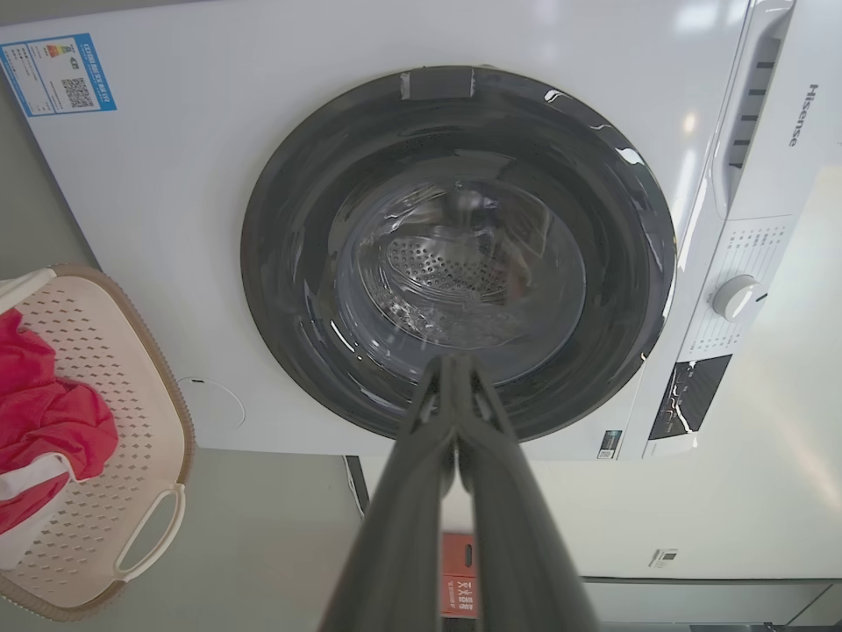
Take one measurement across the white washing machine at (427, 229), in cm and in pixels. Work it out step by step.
Real size ~ 87.8 cm
Opposite edges: (82, 229), (791, 229)
Size in pixels = 791 - 82 = 709 px
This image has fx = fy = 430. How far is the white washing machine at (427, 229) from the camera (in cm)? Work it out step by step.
Distance from the camera = focal length * real size / size in pixels = 430 * 87.8 / 709 = 53.2 cm
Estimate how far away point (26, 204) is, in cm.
48.5
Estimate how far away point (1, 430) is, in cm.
40.7
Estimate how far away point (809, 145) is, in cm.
45.6
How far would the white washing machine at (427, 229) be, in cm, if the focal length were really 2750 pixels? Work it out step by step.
Distance from the camera = focal length * real size / size in pixels = 2750 * 87.8 / 709 = 340.6 cm
